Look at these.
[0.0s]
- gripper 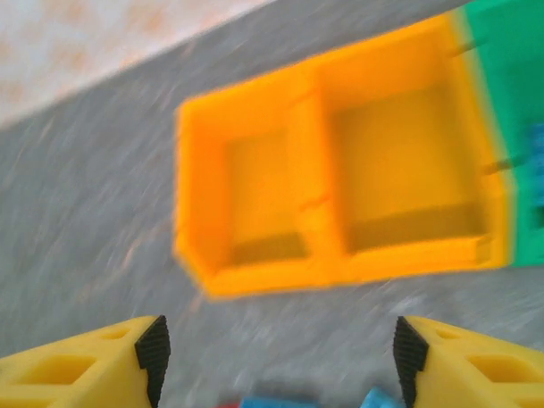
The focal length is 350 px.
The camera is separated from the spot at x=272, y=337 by 32.0 cm.
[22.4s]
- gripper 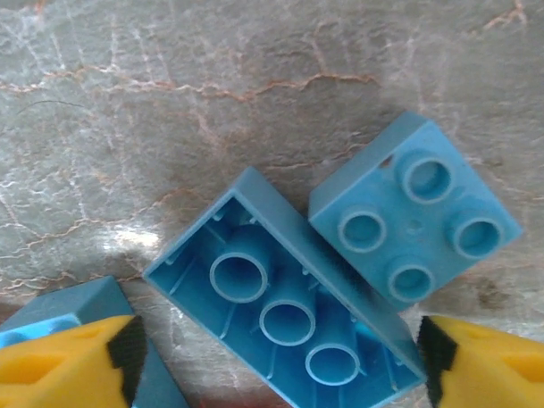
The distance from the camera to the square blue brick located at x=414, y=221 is 7.2 cm.
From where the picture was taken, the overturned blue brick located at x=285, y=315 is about 8.6 cm away.
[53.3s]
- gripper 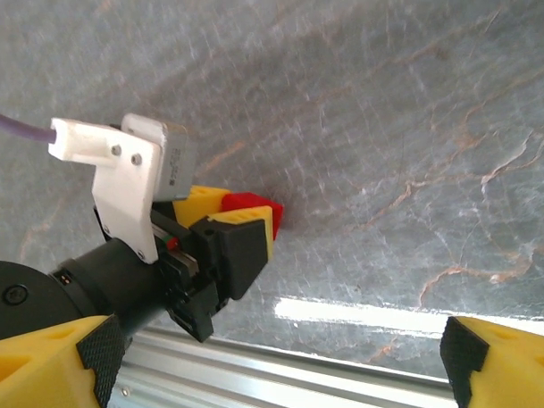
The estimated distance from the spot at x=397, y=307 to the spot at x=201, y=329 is 14.6 cm.
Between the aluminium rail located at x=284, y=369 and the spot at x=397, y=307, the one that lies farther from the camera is the aluminium rail located at x=284, y=369.
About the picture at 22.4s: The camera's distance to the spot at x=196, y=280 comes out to 8.7 cm.
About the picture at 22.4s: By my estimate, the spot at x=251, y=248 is 7.9 cm from the camera.
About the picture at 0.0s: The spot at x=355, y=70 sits 28.5 cm from the camera.
